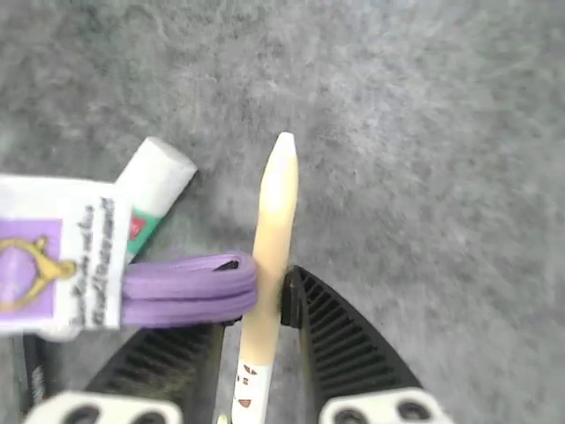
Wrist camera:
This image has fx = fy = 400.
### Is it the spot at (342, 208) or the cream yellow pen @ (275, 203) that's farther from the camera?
spot at (342, 208)

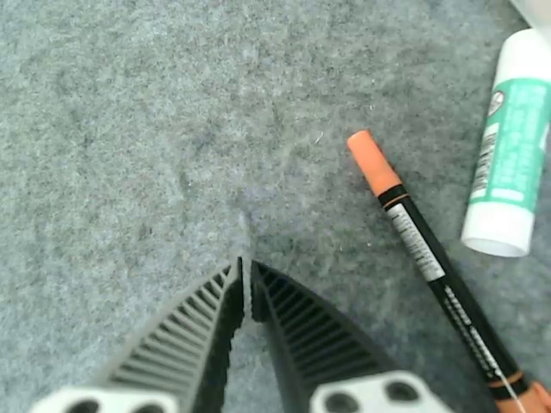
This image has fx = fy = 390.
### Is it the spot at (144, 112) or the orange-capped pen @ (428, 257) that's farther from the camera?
spot at (144, 112)

